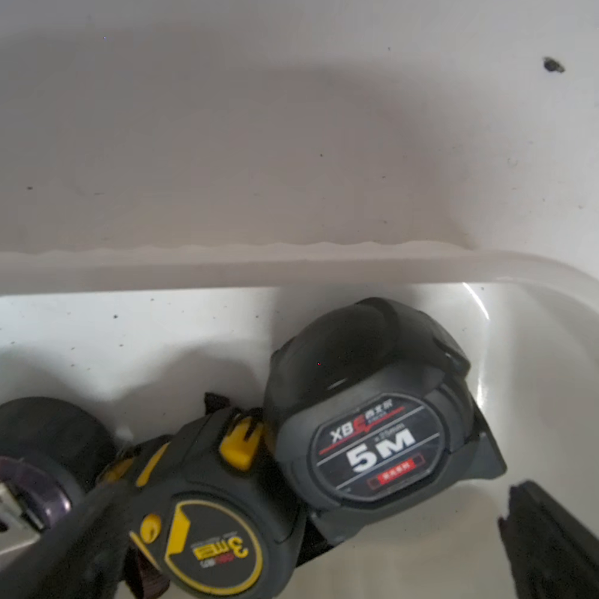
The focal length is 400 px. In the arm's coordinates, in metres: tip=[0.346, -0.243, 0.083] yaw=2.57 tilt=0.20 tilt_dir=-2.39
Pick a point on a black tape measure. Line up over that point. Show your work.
Black tape measure: at (379, 433)
Spot straight below the gripper: (315, 427)
Error right in the picture ≈ 0.020 m
Error up in the picture ≈ -0.003 m
Picture right, in the arm's axes = (cos(yaw), sin(yaw)) = (cos(2.57), sin(2.57)) = (-0.841, 0.541)
Picture up, in the arm's axes = (-sin(yaw), cos(yaw)) = (-0.541, -0.841)
Move = error right × picture right + error up × picture up = 0.020 × (-0.841, 0.541) + (-0.003) × (-0.541, -0.841) = (-0.015, 0.013) m
Goal = tip + move = (0.346, -0.243) + (-0.015, 0.013) = (0.331, -0.230) m
Distance to move = √((-0.015)² + 0.013²) = 0.01985 m
Lined up to begin with (within 0.02 m)? 0.01985 < 0.02, so yes
